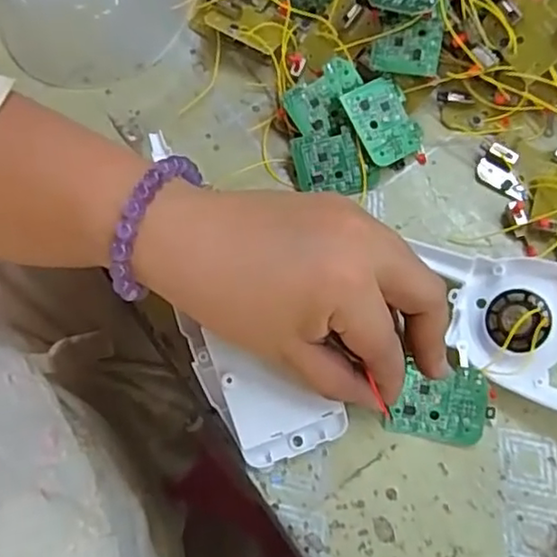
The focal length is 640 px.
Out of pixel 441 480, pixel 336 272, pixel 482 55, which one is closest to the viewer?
pixel 336 272

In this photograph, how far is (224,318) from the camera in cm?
24.9

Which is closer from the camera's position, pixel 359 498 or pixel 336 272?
pixel 336 272

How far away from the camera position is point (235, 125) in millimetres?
347

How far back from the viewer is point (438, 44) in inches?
12.47

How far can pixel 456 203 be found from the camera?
325 millimetres

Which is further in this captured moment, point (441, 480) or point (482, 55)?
point (482, 55)

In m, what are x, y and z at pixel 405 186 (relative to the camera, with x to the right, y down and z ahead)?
(0.067, -0.049, 0.329)

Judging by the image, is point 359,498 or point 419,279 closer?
point 419,279

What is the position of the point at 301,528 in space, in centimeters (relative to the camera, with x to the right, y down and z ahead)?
(1.1, 10.7, 28.0)

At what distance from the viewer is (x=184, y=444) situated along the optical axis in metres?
0.50

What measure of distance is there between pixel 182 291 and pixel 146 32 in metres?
0.19

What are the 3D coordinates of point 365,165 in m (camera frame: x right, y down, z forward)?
(0.046, -0.060, 0.328)

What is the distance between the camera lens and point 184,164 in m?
0.27

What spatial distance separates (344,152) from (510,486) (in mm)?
176

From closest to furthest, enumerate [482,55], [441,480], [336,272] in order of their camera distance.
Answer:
[336,272]
[441,480]
[482,55]

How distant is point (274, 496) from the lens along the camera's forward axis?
284mm

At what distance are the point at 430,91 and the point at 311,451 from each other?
0.642 feet

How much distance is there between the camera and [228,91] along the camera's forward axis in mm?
356

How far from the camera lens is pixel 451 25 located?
12.49 inches

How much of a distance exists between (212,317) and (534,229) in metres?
0.16

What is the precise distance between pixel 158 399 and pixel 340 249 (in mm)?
278

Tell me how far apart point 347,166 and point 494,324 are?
107 millimetres
